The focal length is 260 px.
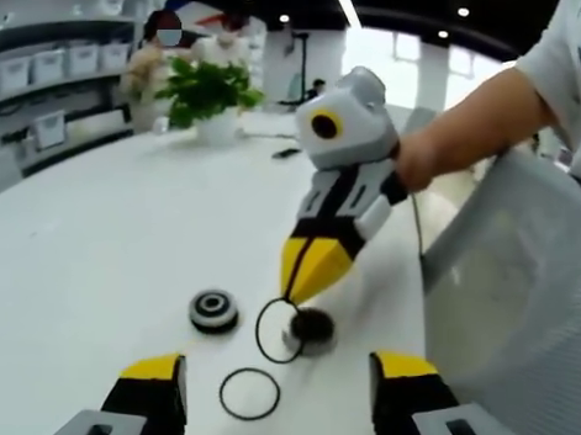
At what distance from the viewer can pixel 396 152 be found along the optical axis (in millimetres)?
216

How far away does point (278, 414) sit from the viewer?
14.0 centimetres

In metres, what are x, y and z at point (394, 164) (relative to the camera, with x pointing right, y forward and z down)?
(0.081, 0.191, -0.042)

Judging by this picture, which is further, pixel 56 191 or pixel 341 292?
pixel 56 191

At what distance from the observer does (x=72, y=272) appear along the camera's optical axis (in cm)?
23.6

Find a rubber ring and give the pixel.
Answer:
[258, 334]

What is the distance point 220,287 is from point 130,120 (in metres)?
2.712

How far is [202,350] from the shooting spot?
181 millimetres

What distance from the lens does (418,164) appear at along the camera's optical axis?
0.230m

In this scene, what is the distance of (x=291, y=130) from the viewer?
3.726 ft

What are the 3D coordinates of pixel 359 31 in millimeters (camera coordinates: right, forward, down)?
(1366, 3999, -3585)

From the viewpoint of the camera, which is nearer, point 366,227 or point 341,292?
point 366,227

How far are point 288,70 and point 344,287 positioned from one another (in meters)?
4.852

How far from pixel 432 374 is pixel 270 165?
586 mm

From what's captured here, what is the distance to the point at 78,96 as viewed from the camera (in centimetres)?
175.8

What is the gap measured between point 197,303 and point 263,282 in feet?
0.252

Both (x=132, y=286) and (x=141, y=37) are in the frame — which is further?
(x=141, y=37)

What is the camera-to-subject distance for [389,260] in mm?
310
